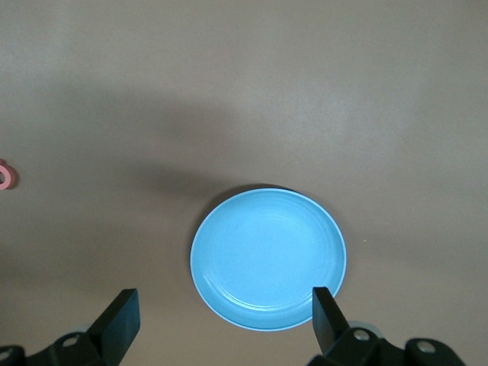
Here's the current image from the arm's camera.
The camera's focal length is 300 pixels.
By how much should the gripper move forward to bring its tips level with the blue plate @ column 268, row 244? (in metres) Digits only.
0.222
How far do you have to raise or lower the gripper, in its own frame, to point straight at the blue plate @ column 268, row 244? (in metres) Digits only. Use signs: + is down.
0.046
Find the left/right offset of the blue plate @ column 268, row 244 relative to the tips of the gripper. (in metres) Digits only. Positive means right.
0.043
